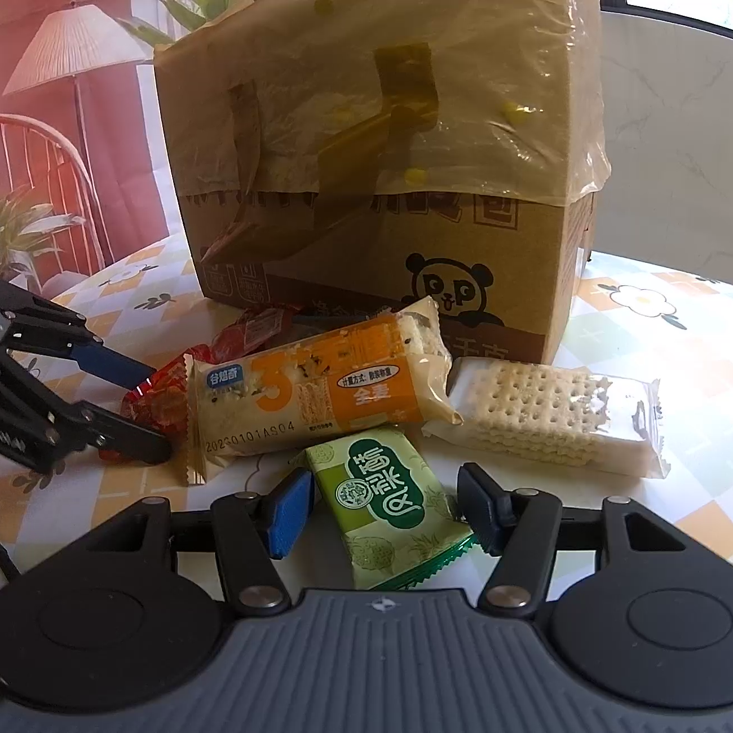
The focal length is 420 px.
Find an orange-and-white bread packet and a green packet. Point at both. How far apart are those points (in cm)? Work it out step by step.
Orange-and-white bread packet: at (382, 370), depth ≈ 16.7 cm
Green packet: at (388, 502), depth ≈ 13.0 cm
Offset in the image plane ≈ 4.3 cm
Depth offset = 16.7 - 13.0 = 3.7 cm
Total distance = √(offset in the image plane² + depth offset²) = √(4.3² + 3.7²) = 5.7 cm
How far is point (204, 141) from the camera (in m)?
0.240
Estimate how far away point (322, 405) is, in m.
0.167
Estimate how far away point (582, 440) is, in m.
0.164
